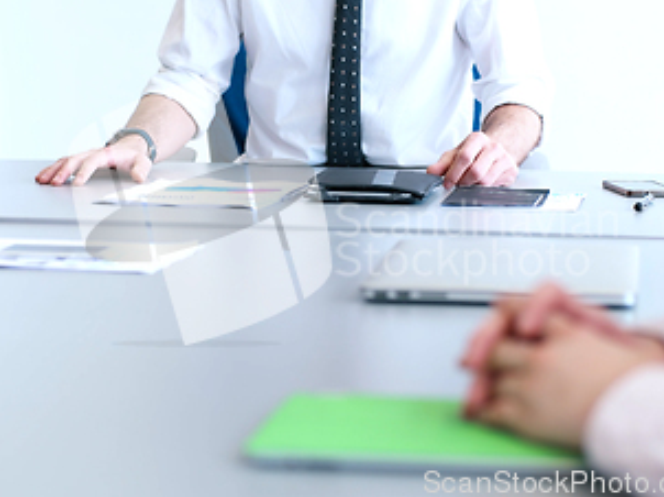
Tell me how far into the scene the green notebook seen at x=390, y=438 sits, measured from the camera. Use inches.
roughly 35.0 inches
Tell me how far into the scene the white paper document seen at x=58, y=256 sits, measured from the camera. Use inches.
roughly 54.5 inches
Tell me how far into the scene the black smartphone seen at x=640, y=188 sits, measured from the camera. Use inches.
roughly 76.7 inches
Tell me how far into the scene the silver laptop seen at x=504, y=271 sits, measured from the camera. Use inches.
roughly 50.0 inches
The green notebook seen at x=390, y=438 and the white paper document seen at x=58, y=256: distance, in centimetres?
roughly 60.2 centimetres
